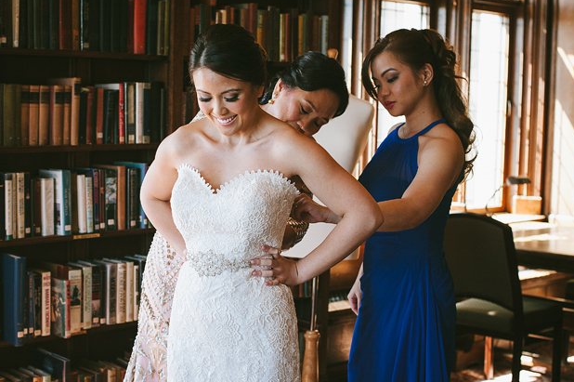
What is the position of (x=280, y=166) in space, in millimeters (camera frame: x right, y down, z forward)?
(-15, -57, 1650)

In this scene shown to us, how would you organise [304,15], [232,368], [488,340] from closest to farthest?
[232,368] < [304,15] < [488,340]

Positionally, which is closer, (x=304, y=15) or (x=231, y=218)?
(x=231, y=218)

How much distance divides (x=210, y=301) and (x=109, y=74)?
6.13 ft

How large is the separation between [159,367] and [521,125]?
165 inches

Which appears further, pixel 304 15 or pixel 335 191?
pixel 304 15

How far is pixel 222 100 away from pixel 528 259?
2.82 metres

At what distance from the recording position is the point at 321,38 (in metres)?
3.60

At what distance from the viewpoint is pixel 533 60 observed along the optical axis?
18.5 feet

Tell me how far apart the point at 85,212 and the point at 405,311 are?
1.56 m

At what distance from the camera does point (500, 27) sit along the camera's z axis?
5474 mm

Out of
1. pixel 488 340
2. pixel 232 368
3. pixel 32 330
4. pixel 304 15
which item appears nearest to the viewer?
pixel 232 368

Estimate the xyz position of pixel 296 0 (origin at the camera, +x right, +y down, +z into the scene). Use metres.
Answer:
(0.05, -1.03, 3.79)

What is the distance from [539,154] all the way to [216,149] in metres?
4.58

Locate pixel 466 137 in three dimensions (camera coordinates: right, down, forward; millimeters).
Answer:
(517, -155, 2027)

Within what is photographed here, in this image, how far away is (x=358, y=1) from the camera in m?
4.35

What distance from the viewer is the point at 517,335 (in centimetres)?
367

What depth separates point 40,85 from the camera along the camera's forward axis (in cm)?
285

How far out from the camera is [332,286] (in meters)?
4.10

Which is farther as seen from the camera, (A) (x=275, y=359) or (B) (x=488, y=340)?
(B) (x=488, y=340)

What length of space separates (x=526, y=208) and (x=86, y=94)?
12.8 ft

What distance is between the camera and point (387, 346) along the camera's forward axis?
2006 mm

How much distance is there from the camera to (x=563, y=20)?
18.5ft
